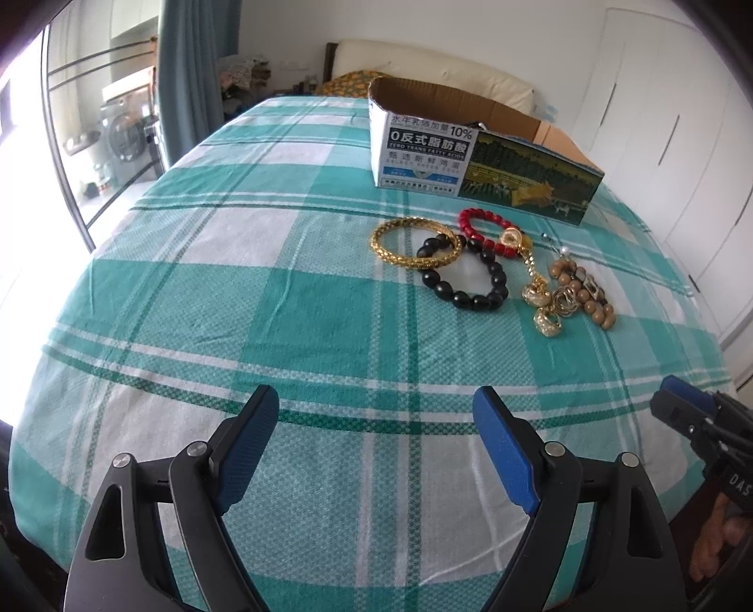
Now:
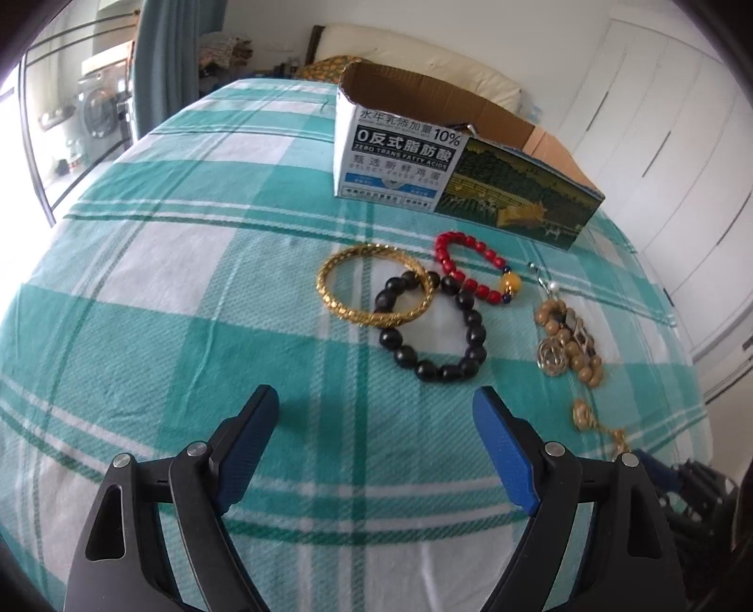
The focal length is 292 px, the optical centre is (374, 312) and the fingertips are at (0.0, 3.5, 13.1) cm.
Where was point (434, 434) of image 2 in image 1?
[471, 347]
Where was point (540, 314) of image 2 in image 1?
[553, 269]
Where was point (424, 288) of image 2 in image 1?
[454, 245]
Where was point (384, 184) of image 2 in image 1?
[415, 174]
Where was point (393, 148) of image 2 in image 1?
[419, 144]
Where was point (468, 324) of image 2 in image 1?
[491, 272]
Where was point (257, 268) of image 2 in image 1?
[321, 235]
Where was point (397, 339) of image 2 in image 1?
[436, 278]
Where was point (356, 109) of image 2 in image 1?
[387, 115]
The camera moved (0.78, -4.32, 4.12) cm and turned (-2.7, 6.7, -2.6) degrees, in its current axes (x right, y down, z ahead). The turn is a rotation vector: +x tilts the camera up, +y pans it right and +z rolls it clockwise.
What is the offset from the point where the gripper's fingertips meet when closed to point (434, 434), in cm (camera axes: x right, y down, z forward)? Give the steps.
In image 1: (471, 347)
Lens distortion: too large to triangulate
Depth by eye ≈ 12.9 cm
Right of the camera ≈ 2.9 cm
Down from the camera ≈ 5.8 cm
From the fingertips = (right, down, depth) - fingertips = (2.9, 5.8, 12.9) - (0.0, 3.5, 13.1) = (2.9, 2.3, -0.2) cm
Would the fingertips close on that exact spot? no
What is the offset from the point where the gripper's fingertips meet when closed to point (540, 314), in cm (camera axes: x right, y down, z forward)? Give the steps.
In image 1: (553, 269)
Lens distortion: too large to triangulate
Depth by eye ≈ 19.1 cm
Right of the camera ≈ 12.3 cm
Down from the camera ≈ 0.2 cm
From the fingertips = (right, down, depth) - fingertips = (12.3, 0.2, 19.1) - (0.0, 3.5, 13.1) = (12.3, -3.3, 6.0) cm
Would the fingertips close on that exact spot? no
